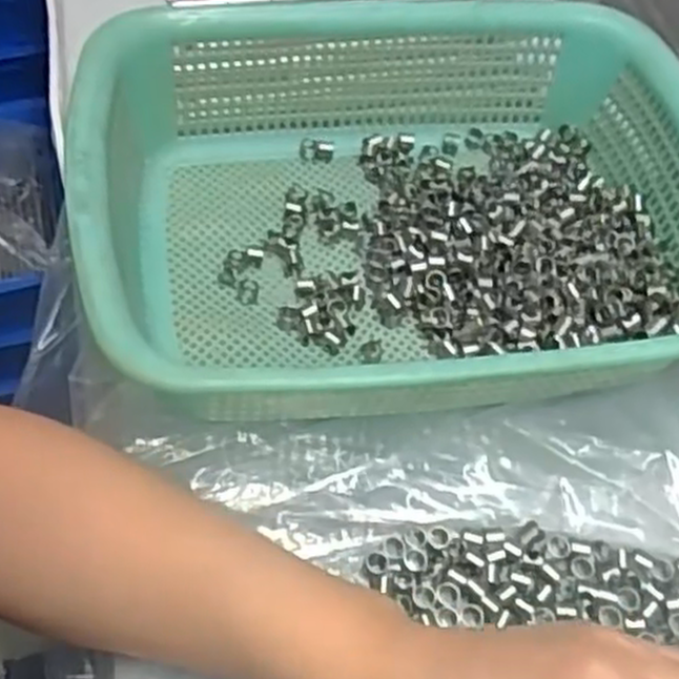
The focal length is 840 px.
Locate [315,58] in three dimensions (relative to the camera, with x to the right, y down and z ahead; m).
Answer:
(-0.013, -0.148, 0.455)

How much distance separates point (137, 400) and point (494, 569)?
6.87 inches

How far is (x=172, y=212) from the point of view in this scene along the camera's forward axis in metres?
0.436

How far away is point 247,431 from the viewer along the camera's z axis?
37.5 centimetres

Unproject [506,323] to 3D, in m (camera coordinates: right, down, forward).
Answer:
(0.079, -0.007, 0.401)

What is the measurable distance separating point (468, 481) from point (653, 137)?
0.702ft

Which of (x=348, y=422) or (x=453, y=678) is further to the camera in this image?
(x=348, y=422)

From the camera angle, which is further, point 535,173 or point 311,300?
point 535,173

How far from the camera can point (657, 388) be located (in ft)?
1.342

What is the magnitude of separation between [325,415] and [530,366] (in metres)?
0.099

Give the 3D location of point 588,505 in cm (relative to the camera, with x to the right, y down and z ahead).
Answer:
(11.1, 7.4, 37.3)

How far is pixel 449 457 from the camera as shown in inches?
15.14

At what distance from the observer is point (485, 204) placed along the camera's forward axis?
0.442 m

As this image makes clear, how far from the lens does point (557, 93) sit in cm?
48.0

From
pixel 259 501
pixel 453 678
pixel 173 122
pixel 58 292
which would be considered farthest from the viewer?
pixel 173 122

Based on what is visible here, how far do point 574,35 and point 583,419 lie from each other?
207 millimetres

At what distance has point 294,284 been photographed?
427mm

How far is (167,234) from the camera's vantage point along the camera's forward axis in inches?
16.80

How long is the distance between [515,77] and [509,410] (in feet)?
0.632

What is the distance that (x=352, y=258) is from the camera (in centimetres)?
43.1

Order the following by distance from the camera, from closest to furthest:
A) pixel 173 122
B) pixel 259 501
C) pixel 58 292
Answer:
pixel 259 501
pixel 58 292
pixel 173 122

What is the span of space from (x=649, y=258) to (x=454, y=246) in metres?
0.097

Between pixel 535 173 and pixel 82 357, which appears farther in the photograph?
pixel 535 173
